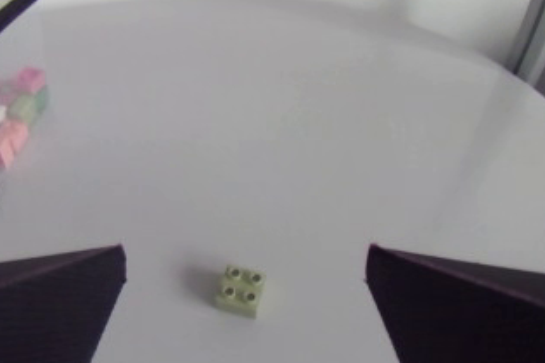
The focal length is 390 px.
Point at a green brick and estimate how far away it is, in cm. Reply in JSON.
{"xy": [241, 286], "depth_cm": 27.9}
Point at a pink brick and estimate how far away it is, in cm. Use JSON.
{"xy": [30, 78], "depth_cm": 39.1}
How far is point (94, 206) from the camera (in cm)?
34.4
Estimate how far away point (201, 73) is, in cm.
49.9
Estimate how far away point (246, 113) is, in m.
0.445
